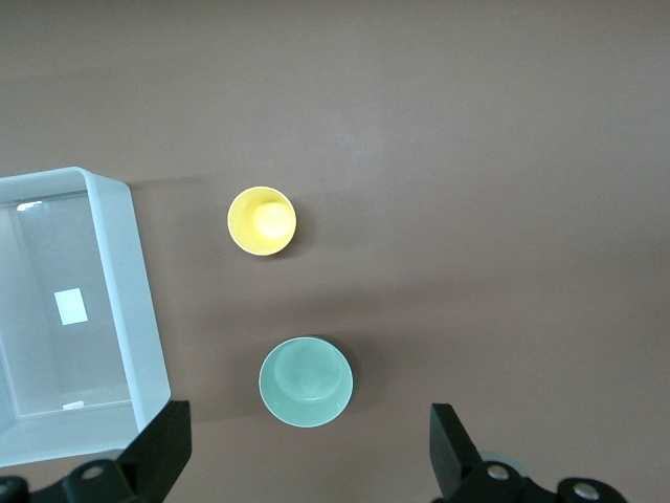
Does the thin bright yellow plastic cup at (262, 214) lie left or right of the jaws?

left

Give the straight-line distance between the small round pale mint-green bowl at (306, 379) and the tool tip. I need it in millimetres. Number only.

412

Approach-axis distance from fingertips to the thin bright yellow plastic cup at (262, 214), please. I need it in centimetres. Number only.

37.4

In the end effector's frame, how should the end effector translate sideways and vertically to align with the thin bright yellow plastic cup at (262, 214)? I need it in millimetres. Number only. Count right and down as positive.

(-90, -84)

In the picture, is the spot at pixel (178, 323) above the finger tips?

yes

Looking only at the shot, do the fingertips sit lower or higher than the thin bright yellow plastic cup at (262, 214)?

lower

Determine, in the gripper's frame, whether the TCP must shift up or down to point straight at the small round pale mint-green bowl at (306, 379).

down

